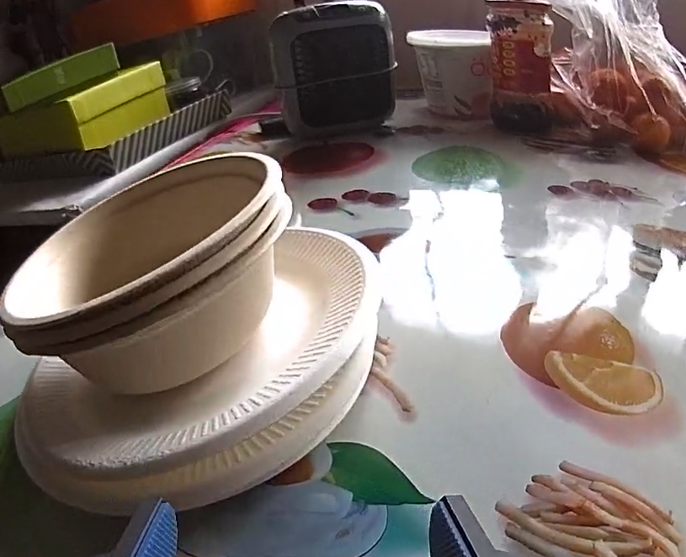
farther item, point column 24, row 273 vs the bowls @ column 149, row 298: point column 24, row 273
farther item, point column 619, row 554 vs point column 151, row 154: point column 151, row 154
farther item, point column 491, row 301 vs point column 252, row 400: point column 491, row 301
farther item, point column 339, row 55 vs point column 121, row 135: point column 121, row 135
